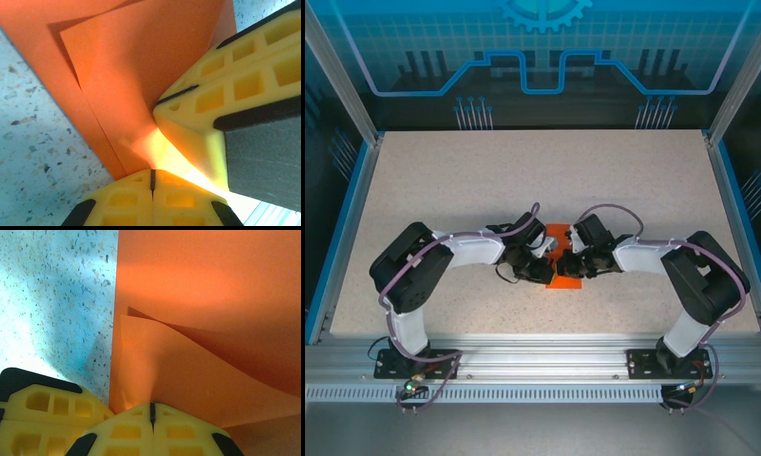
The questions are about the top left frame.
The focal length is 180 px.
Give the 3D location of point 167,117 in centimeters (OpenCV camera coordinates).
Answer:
(0.6, 0.2, 6.8)

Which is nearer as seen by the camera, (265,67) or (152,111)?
(265,67)

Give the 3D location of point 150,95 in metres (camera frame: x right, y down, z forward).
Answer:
(0.000, -0.008, 0.080)

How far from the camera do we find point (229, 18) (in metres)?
0.093

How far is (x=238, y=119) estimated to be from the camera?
0.149 ft

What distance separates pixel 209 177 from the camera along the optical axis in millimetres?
67

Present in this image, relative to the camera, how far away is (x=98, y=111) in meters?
0.070

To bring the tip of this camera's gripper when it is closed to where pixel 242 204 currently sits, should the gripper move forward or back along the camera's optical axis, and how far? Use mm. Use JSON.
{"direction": "forward", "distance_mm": 73}

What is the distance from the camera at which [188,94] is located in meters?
0.068

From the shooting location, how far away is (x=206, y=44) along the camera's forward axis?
0.090m

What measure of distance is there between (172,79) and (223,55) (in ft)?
0.078

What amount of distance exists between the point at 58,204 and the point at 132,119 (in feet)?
0.145

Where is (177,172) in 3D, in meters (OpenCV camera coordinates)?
(0.015, 0.034, 0.105)

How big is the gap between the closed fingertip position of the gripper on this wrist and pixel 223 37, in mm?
82

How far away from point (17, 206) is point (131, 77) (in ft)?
0.204

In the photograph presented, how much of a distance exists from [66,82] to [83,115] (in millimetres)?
14

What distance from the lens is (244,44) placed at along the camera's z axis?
0.067 m

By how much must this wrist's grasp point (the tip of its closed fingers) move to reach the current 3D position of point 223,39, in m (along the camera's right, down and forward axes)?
(0.037, -0.073, 0.002)

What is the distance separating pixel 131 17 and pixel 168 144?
0.200 feet

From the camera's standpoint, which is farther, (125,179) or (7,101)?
(125,179)

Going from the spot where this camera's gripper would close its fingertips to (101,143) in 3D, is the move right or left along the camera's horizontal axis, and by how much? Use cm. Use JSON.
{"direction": "left", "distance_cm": 2.1}

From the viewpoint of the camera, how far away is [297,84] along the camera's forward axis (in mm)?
41

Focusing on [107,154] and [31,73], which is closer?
[31,73]

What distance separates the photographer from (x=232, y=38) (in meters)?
0.075
